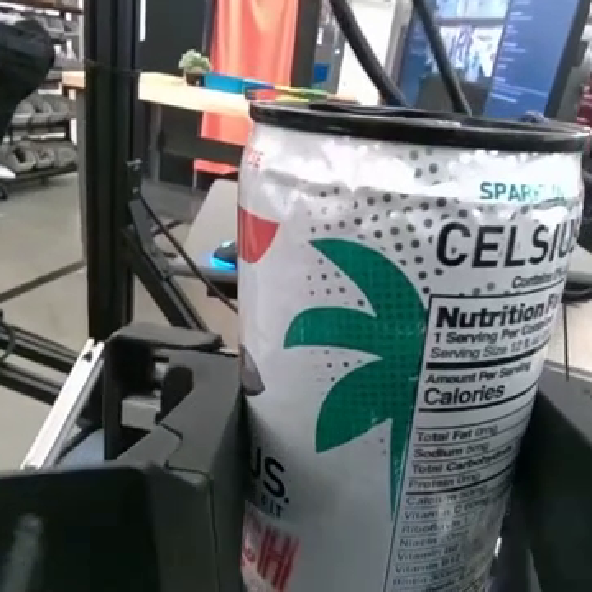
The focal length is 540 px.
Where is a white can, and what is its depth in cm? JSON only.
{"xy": [410, 214], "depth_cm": 7.0}
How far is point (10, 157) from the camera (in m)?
3.40
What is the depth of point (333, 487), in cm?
8.5
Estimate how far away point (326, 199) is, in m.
0.07
